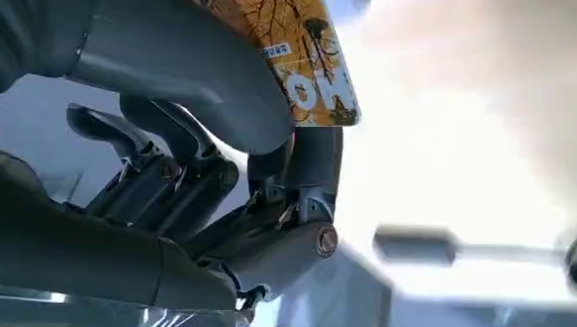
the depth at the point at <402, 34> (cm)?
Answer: That's 20.6 cm.
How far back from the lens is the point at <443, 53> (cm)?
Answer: Approximately 21.1 cm.
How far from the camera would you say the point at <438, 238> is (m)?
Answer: 0.431 m or so.
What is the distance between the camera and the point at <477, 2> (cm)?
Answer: About 18.1 cm from the camera.
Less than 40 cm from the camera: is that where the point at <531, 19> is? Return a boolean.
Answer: true
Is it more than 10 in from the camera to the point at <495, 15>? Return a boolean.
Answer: false
